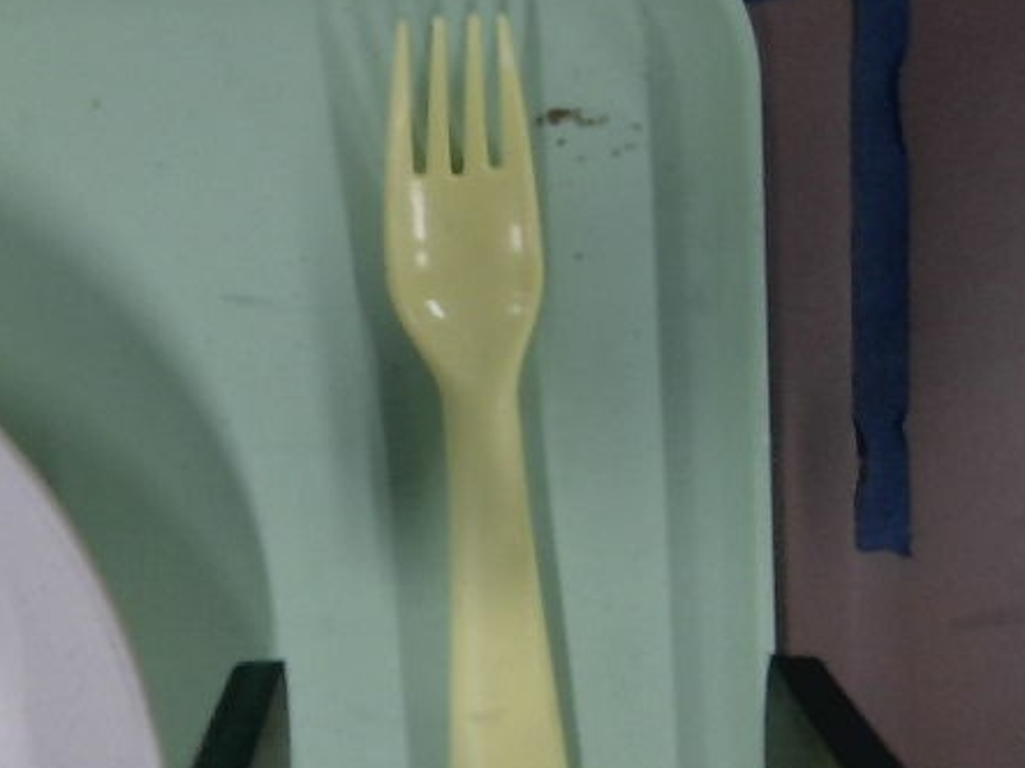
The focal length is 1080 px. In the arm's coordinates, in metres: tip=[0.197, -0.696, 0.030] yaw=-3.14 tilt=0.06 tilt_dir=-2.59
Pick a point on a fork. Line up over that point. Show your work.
Fork: pixel (463, 234)
Spot straight below the gripper: (504, 641)
Offset right in the picture ≈ -0.006 m
Offset up in the picture ≈ 0.070 m
Picture right, in the arm's axes = (cos(yaw), sin(yaw)) = (cos(-3.14), sin(-3.14)) = (-1.000, -0.002)
Picture up, in the arm's axes = (-sin(yaw), cos(yaw)) = (0.002, -1.000)
Move = offset right × picture right + offset up × picture up = -0.006 × (-1.000, -0.002) + 0.070 × (0.002, -1.000) = (0.006, -0.070) m
New position = tip + move = (0.197, -0.696) + (0.006, -0.070) = (0.203, -0.766) m
Distance to move = √(0.006² + (-0.070)²) = 0.070 m
Lined up before the move (within 0.02 m)? 0.070 ≥ 0.02, so no
